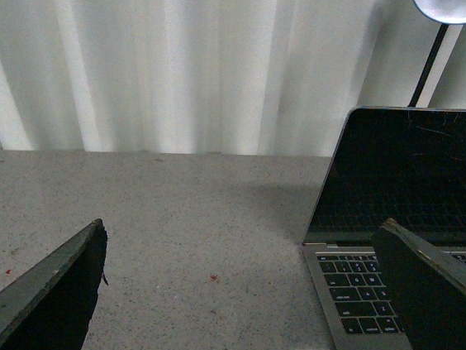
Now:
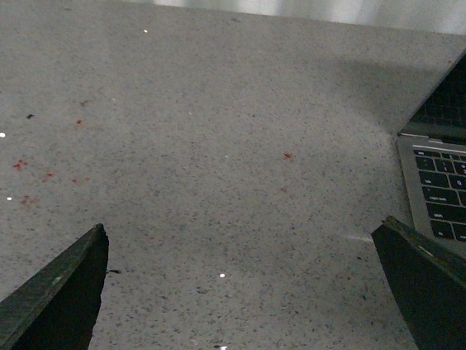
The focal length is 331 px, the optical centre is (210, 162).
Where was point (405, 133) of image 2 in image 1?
[307, 243]
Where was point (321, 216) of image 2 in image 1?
[250, 332]
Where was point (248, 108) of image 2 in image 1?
[174, 238]
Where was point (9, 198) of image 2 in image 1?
out of view
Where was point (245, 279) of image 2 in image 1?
out of view
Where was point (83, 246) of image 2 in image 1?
on the gripper
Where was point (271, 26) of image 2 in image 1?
[189, 162]
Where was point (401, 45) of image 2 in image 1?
[294, 168]
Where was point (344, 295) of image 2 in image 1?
out of view
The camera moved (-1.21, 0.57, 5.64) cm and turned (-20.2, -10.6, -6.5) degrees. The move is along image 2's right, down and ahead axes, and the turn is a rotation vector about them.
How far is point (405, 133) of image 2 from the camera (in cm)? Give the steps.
Same point in image 1: (307, 243)
Lens distortion: small
Without the rotation = (307, 243) rotated by (20.2, 10.6, 6.5) degrees = (371, 141)
Parallax in x = 371 - 405 = -34 px
Pixels from centre = 371 - 210 = 161 px
Depth = (focal length * move right - pixels from centre * move ahead) / parallax = (331 * (-1.21) - 161 * 5.64) / (-34) = (-400.51 - 908.04) / (-34) = -1308.55 / (-34) = 38.5 cm
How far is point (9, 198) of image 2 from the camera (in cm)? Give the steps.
Same point in image 1: out of view, so can't triangulate
Depth by eye: about 32.6 cm
